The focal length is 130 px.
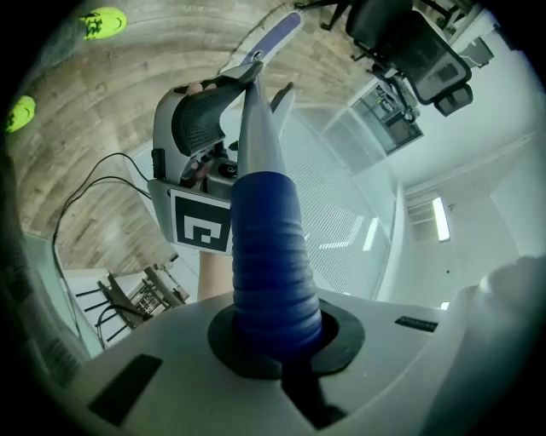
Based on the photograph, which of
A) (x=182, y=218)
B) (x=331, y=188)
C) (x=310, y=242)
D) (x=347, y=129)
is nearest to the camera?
(x=182, y=218)

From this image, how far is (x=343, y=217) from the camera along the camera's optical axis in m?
1.185

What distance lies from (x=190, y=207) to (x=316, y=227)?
38.70 inches

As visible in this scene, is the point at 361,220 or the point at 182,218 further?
the point at 361,220

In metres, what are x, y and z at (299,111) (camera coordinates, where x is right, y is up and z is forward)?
(0.305, 1.512, 1.490)

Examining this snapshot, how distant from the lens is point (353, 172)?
5.146 feet

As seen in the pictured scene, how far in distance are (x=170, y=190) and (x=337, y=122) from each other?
2878 millimetres

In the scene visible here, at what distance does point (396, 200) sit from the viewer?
88.56 inches

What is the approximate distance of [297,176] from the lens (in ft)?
3.498

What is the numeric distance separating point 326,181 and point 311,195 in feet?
0.979

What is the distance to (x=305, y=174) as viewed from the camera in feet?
3.688

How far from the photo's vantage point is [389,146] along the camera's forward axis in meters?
2.834

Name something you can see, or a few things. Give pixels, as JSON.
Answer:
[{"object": "black textured panel", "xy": [200, 123]}]

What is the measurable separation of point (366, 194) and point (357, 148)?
105.2cm

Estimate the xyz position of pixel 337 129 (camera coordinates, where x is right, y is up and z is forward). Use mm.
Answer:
(1035, 1544, 1841)

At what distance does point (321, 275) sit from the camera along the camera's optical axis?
884 mm

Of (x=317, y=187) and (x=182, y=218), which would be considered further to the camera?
(x=317, y=187)

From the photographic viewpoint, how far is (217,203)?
0.092 m
